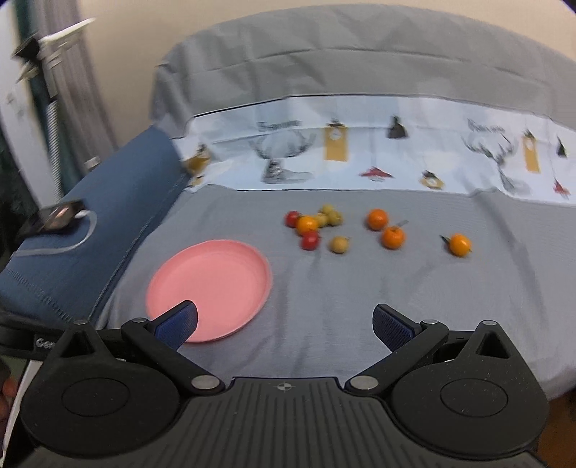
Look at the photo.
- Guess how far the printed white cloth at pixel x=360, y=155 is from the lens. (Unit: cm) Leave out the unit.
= 64.9
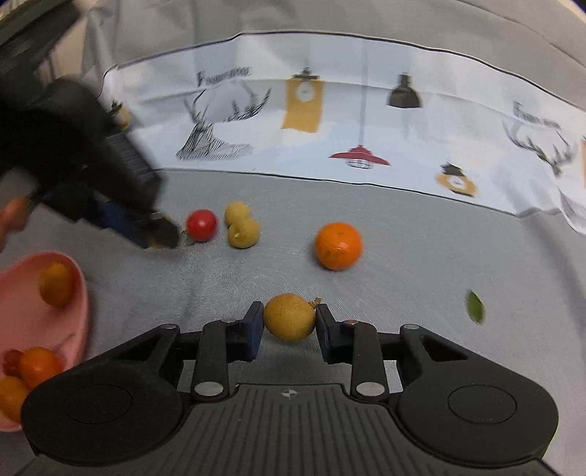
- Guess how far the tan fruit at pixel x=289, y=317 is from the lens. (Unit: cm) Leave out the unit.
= 12.4
